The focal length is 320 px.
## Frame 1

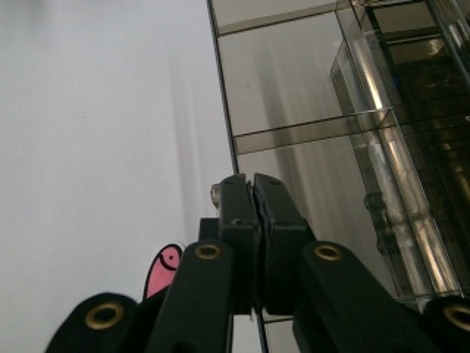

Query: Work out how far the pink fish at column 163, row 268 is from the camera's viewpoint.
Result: Around 19.2cm.
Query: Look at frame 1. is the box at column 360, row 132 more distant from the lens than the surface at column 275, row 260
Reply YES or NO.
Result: YES
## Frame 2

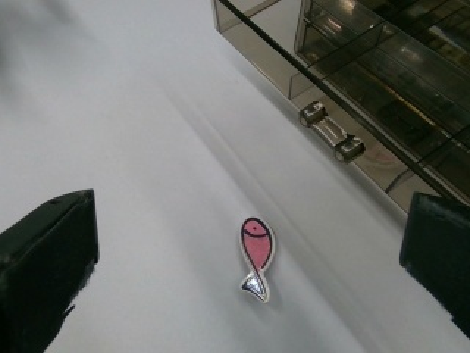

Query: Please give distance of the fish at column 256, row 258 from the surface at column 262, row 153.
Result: Estimated: 8.1cm.
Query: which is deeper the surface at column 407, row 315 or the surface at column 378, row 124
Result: Probably the surface at column 378, row 124.
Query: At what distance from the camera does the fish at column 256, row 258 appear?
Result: Looks like 20.0cm.
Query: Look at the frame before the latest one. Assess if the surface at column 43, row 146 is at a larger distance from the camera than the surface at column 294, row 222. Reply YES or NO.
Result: YES
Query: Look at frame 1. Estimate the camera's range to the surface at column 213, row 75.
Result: It's about 24.5cm away.
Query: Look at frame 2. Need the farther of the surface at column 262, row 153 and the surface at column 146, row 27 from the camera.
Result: The surface at column 146, row 27 sits farther back.
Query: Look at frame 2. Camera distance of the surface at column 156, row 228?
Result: The depth is 21.7cm.
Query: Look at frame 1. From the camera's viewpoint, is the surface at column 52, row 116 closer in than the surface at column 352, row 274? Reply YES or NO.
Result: NO
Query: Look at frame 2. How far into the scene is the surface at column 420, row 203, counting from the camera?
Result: The surface at column 420, row 203 sits about 8.2cm away.
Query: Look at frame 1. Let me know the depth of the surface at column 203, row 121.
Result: The depth is 23.2cm.
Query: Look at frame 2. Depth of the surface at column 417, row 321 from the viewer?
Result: Approximately 18.5cm.
